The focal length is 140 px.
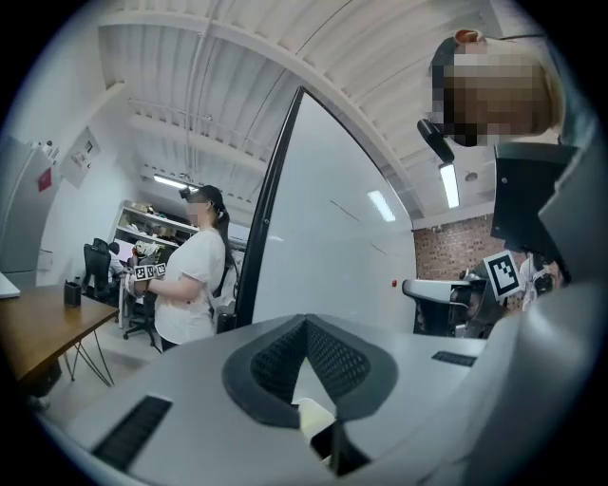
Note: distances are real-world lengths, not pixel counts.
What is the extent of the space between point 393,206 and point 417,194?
8.495ft

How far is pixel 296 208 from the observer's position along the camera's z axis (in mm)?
265

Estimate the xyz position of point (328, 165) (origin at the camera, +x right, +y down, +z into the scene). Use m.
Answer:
(0.065, -0.206, 0.360)

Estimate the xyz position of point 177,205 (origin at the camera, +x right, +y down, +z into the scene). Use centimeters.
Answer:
(-390.9, -111.6, 353.4)

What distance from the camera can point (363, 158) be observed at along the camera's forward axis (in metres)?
0.56

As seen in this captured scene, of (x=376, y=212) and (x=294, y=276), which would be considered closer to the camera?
(x=294, y=276)

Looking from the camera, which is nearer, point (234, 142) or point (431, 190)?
point (234, 142)

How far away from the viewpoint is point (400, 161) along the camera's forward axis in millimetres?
2026

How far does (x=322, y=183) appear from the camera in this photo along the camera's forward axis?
0.33 metres

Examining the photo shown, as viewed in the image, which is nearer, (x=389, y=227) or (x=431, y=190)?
(x=389, y=227)

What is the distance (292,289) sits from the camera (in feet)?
0.76

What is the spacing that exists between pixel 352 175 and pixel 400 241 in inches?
21.77

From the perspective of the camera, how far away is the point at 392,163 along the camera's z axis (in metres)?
1.91

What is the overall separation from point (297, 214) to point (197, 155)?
134.48 inches

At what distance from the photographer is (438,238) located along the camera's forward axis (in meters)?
2.87

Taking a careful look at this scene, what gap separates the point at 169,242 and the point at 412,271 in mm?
4329

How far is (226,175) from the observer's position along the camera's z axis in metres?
2.96

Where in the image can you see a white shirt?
(195, 276)
